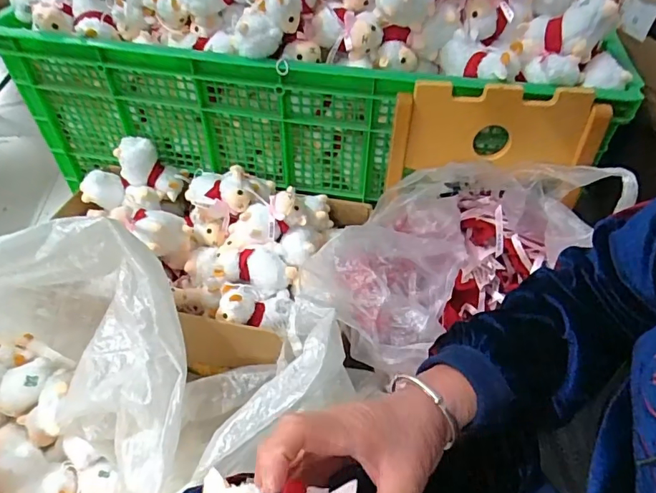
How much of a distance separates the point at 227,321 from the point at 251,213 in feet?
0.578

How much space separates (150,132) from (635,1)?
95.0 cm

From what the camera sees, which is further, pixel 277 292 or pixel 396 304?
pixel 277 292

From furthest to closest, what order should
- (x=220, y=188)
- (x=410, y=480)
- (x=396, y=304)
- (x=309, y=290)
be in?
(x=220, y=188), (x=309, y=290), (x=396, y=304), (x=410, y=480)

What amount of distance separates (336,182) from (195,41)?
32.0cm

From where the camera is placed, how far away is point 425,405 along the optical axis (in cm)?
33.6

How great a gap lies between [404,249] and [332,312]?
5.54 inches

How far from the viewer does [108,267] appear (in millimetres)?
632

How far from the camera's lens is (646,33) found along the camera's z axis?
891 mm

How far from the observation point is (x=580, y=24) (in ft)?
2.089

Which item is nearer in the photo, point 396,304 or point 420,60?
point 396,304

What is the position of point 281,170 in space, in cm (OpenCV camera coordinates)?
(-8.4, -13.7, 84.6)

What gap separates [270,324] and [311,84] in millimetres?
359

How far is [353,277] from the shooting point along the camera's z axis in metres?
0.599

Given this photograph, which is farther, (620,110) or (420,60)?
(420,60)

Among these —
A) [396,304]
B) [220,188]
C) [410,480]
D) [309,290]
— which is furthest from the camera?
[220,188]

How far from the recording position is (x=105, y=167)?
0.899 meters

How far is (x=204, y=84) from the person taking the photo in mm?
740

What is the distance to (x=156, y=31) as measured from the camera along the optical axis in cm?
75.6

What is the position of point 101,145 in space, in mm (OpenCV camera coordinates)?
(-430, -191, 893)

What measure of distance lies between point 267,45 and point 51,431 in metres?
0.631

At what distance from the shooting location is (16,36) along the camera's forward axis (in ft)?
2.379

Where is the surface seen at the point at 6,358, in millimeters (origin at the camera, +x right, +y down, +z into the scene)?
(-508, 177, 743)
